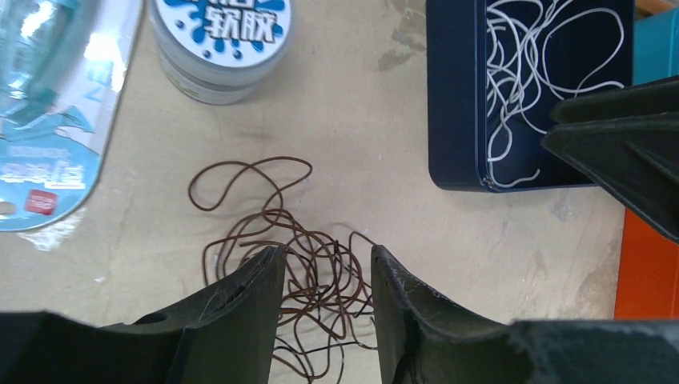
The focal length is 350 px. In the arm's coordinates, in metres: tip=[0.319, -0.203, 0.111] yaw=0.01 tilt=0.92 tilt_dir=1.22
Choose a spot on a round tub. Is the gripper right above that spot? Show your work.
Round tub: at (219, 44)
Going straight down, the gripper lands at: (272, 232)
Offset right in the image: about -0.043 m
Offset up in the image: about 0.092 m
Image right, in the arm's axes = (cos(yaw), sin(yaw)) = (cos(0.01), sin(0.01)) = (1.000, 0.010)
Image up, in the arm's axes = (-sin(yaw), cos(yaw)) = (-0.010, 1.000)
Move = offset right * image right + offset up * image up = -0.043 * (1.000, 0.010) + 0.092 * (-0.010, 1.000) = (-0.044, 0.092) m
Target = tip + move = (0.319, -0.203) + (-0.044, 0.092) = (0.275, -0.111) m
Distance to move = sqrt((-0.044)^2 + 0.092^2) = 0.102 m
Lined up (within 0.02 m)? 0.102 >= 0.02, so no
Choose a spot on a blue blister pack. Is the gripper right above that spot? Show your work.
Blue blister pack: at (43, 120)
Going straight down, the gripper lands at: (272, 232)
Offset right in the image: about -0.124 m
Offset up in the image: about 0.064 m
Image right, in the arm's axes = (cos(yaw), sin(yaw)) = (cos(0.01), sin(0.01)) = (1.000, 0.010)
Image up, in the arm's axes = (-sin(yaw), cos(yaw)) = (-0.010, 1.000)
Move = offset right * image right + offset up * image up = -0.124 * (1.000, 0.010) + 0.064 * (-0.010, 1.000) = (-0.125, 0.063) m
Target = tip + move = (0.319, -0.203) + (-0.125, 0.063) = (0.194, -0.140) m
Distance to move = sqrt((-0.125)^2 + 0.063^2) = 0.140 m
Lined up (within 0.02 m)? 0.140 >= 0.02, so no
